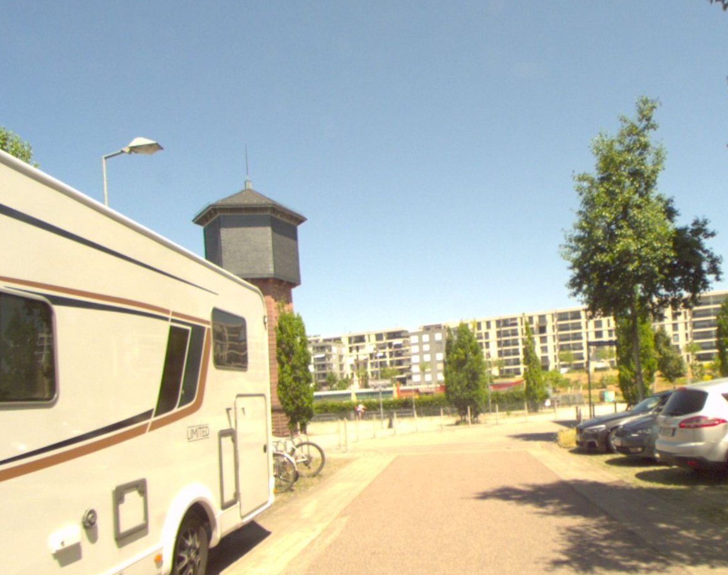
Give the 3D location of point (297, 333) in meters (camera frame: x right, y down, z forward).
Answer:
(-3.14, 2.44, 30.44)

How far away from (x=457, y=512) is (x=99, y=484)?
5648mm

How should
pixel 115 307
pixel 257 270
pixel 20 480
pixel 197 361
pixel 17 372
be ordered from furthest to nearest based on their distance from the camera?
1. pixel 257 270
2. pixel 197 361
3. pixel 115 307
4. pixel 17 372
5. pixel 20 480

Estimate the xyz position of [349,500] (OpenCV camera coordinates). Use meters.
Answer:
(-0.22, 3.55, 9.47)

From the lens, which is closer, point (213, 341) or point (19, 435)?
point (19, 435)

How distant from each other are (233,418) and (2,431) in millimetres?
2729

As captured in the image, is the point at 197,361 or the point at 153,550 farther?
the point at 197,361

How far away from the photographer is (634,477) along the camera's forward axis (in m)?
10.1

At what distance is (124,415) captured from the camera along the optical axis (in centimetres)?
390

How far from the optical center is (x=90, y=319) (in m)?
3.70

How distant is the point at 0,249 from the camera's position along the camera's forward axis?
10.1ft

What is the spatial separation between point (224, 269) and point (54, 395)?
42.7 meters

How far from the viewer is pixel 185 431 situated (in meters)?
4.72

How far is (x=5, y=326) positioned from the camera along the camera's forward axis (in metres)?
3.03

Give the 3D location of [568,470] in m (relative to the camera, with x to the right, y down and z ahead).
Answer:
(4.41, 3.89, 11.68)

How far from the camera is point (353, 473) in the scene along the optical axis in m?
13.0

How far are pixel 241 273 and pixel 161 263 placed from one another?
135ft

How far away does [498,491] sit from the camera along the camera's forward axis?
373 inches

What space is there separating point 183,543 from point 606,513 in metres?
5.51

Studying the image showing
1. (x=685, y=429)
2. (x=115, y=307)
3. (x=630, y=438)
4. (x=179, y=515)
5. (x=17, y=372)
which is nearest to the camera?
(x=17, y=372)

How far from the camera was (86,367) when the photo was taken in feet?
11.9

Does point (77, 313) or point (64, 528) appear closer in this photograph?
point (64, 528)

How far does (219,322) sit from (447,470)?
8.47 meters
